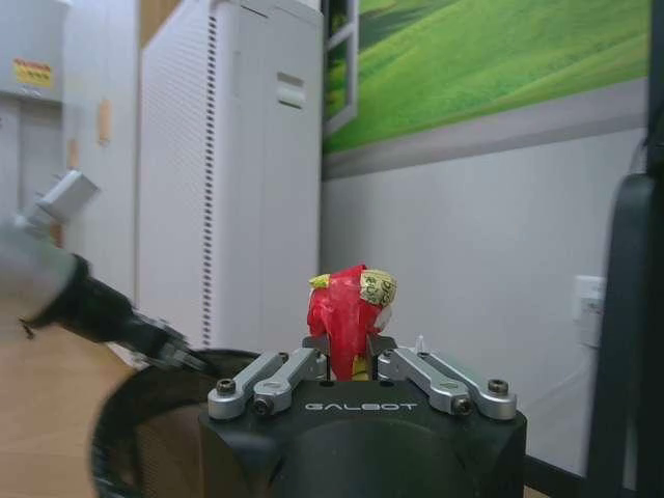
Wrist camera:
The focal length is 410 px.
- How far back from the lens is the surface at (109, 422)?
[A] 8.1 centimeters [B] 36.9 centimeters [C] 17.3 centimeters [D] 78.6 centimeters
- B
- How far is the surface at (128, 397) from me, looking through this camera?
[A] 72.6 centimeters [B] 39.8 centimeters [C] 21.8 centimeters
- B
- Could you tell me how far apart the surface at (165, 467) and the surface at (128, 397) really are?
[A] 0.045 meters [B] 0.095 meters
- B
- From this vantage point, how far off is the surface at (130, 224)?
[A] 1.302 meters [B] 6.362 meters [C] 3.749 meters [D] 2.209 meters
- A
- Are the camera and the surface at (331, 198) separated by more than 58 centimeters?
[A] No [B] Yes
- B
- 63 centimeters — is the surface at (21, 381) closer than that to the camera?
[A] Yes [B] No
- B
